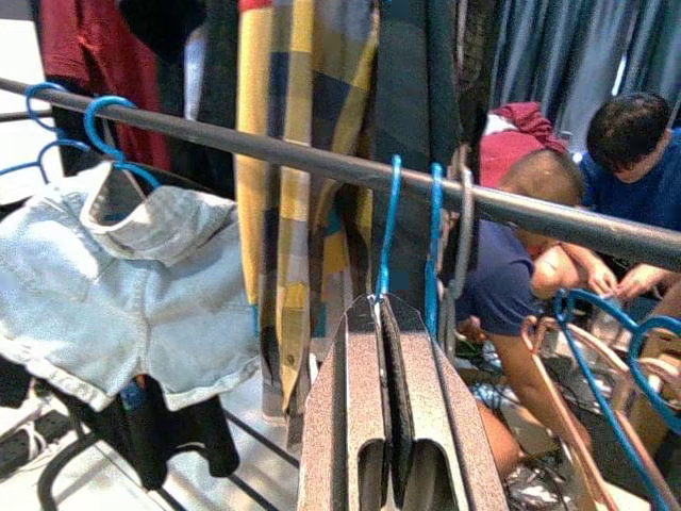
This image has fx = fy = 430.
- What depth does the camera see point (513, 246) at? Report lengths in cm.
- Roughly 91.8 cm from the viewpoint.
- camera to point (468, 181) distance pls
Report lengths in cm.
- 25.6 cm.
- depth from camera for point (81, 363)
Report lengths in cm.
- Point (81, 363) sits about 53.3 cm away.
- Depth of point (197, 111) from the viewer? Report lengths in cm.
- Roughly 43.3 cm.
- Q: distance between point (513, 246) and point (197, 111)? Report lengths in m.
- It's about 0.724 m.
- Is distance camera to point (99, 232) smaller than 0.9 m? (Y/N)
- Y.
